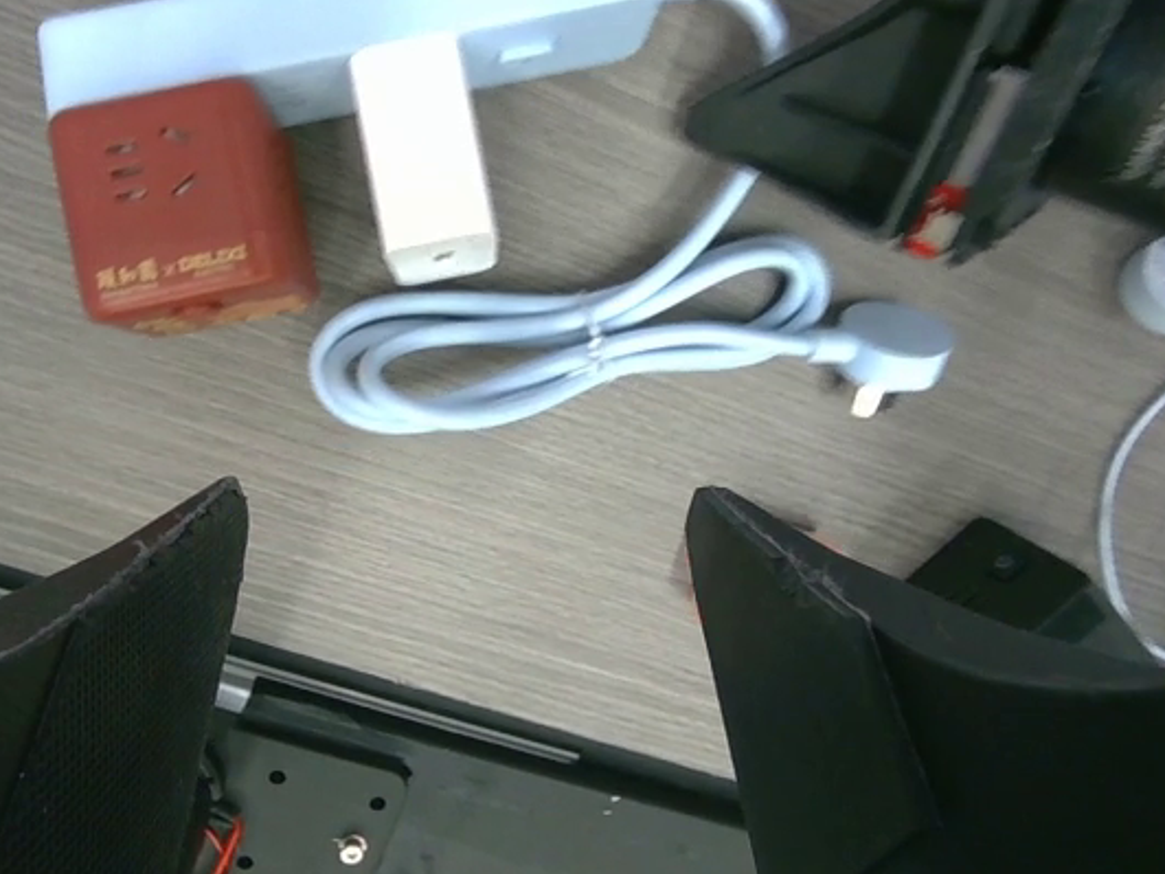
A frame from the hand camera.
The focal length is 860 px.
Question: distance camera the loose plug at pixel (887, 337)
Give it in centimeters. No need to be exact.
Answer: That's 29 cm.

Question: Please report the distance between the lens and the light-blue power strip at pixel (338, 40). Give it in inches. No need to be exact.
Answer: Maybe 9 in.

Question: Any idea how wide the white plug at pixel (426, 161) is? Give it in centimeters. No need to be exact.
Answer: 3 cm

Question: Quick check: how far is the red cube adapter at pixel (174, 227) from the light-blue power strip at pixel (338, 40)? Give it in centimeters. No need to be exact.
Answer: Straight line: 7 cm.

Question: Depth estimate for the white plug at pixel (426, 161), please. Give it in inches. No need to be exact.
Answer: It's about 9 in away.

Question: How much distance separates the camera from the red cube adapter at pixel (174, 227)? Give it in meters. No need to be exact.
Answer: About 0.22 m.

